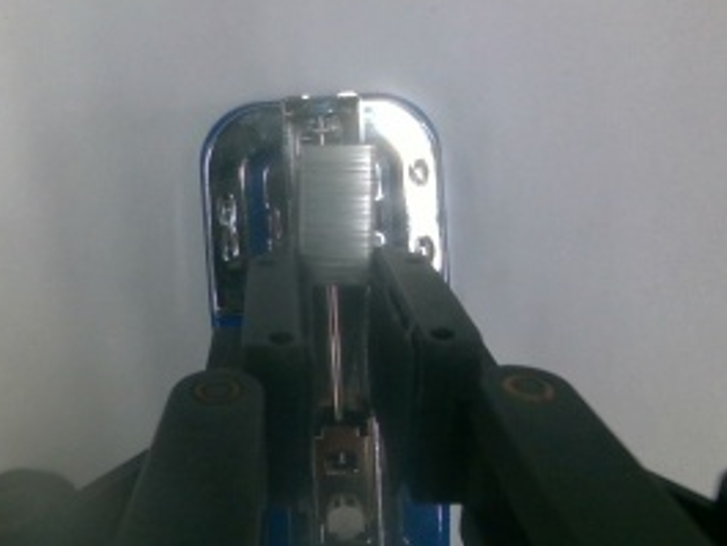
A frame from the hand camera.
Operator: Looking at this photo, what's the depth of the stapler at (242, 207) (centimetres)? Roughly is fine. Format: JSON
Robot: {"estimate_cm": 13}
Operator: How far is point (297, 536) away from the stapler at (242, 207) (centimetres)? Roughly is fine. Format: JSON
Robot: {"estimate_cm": 7}
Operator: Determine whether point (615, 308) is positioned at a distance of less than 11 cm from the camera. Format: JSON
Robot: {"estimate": false}
